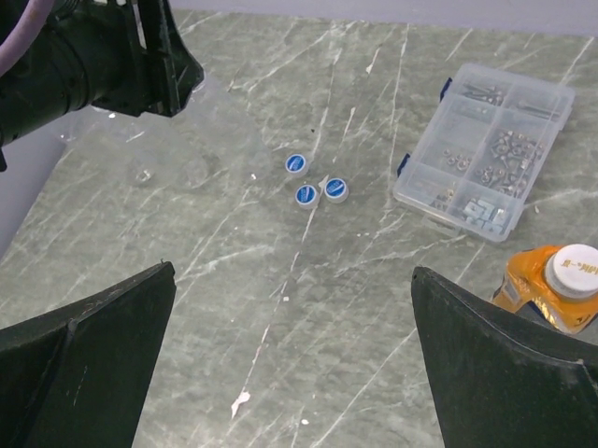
From the middle of the image, which direction, left or right, should a sideways sweep go so that it meets the white cap @ (577, 270) on its way to the border?
Answer: Right.
Scanning the camera image from right to left, does the white cap @ (577, 270) show up later than the gripper?
Answer: No.
